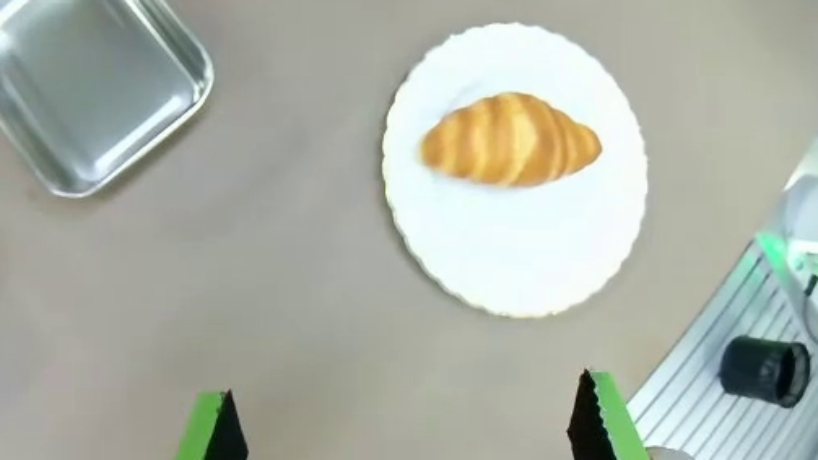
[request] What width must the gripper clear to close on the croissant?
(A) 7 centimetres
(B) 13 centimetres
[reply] (A) 7 centimetres
